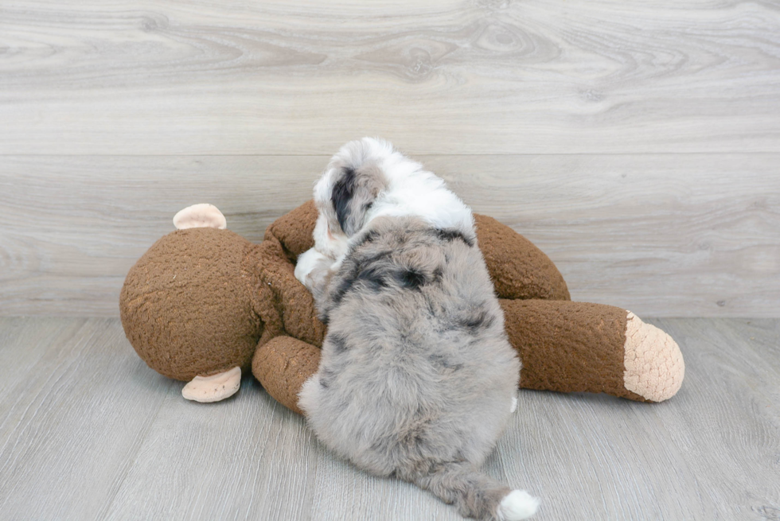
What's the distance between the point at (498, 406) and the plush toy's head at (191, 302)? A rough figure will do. 31 centimetres
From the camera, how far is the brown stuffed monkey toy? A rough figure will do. 79 centimetres
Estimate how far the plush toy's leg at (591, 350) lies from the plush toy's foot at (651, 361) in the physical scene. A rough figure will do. 6 centimetres
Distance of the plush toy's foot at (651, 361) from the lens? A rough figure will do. 75 centimetres
